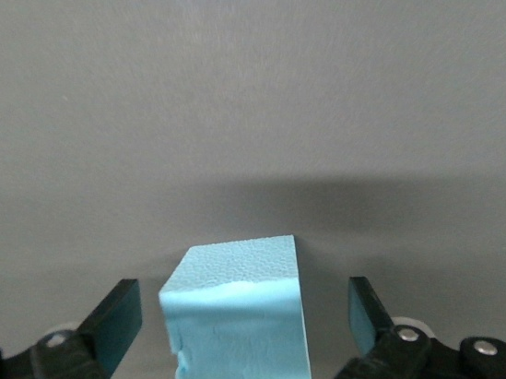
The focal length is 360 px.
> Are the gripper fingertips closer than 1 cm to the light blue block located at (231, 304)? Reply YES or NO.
NO
